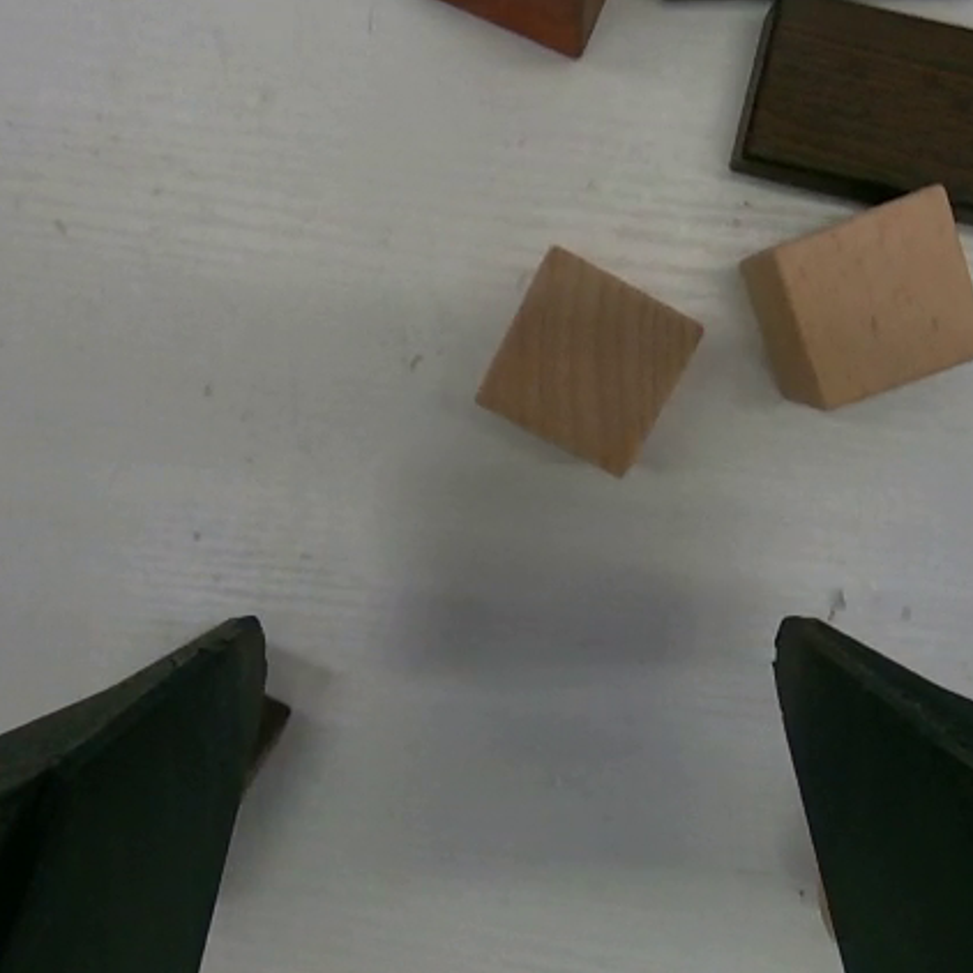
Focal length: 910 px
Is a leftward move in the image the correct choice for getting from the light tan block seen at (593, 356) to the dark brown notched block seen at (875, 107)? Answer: no
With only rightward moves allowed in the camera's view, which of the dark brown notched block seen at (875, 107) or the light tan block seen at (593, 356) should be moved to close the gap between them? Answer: the light tan block
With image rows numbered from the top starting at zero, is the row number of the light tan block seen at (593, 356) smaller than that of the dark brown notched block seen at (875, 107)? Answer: no
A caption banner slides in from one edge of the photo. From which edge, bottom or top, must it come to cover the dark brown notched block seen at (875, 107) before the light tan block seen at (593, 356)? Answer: top
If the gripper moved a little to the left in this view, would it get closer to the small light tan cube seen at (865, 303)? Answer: no
